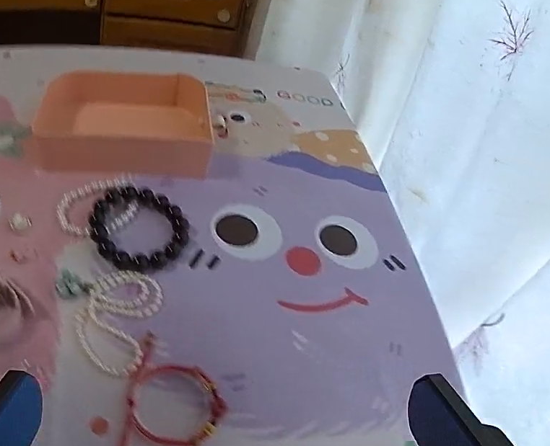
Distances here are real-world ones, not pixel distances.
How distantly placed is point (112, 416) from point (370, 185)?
0.39 m

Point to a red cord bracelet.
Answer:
(174, 410)

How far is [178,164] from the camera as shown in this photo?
43.5 centimetres

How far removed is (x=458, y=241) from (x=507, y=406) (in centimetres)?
15.9

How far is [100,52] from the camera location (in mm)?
594

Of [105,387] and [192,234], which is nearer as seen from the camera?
[105,387]

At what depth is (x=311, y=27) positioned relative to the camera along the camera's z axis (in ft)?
2.32

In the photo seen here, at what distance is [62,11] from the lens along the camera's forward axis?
939mm

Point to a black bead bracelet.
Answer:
[139, 228]

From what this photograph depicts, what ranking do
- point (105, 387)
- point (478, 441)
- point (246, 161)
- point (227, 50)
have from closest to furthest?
point (478, 441), point (105, 387), point (246, 161), point (227, 50)

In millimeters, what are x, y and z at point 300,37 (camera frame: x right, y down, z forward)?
(50, -321, 721)

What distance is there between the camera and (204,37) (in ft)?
3.44

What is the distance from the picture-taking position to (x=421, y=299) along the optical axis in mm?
425

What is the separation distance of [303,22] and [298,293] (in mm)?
515

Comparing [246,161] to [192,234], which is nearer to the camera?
[192,234]

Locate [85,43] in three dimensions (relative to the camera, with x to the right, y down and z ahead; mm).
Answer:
(-486, -487, 1027)

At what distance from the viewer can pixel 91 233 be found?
36.3cm

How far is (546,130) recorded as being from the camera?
0.29 metres

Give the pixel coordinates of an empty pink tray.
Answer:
(123, 125)

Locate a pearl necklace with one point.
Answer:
[118, 307]

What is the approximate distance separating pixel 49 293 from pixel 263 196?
0.773 feet
